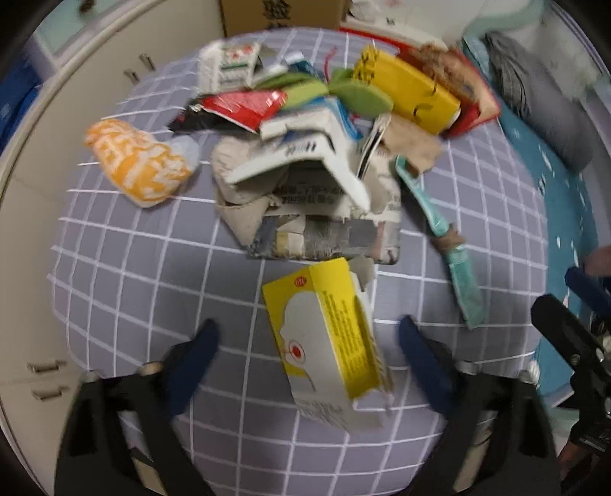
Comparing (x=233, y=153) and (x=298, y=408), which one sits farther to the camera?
(x=233, y=153)

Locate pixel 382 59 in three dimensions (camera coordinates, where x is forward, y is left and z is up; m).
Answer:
(0.129, -0.058, 0.153)

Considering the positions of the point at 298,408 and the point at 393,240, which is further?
the point at 393,240

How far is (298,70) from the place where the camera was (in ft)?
0.616

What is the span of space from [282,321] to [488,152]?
281 millimetres

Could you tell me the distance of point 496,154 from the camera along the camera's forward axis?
19.4cm

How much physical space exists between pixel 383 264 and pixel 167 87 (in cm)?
29.8

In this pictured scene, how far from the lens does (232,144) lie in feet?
0.551

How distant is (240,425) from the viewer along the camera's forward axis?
128 mm

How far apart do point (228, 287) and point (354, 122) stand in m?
0.170

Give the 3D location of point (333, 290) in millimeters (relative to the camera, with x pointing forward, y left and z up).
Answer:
(111, -12, -17)

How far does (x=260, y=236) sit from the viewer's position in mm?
151

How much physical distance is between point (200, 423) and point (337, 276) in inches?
5.76

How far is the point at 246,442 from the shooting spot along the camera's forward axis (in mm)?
125

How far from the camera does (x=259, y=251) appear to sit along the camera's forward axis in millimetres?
152

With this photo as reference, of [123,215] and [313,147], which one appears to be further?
[123,215]

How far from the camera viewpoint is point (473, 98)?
0.138 meters

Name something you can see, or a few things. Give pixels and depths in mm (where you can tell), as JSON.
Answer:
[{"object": "folded newspaper", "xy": [325, 233], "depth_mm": 155}, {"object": "yellow-and-white cardboard box", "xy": [328, 343]}]
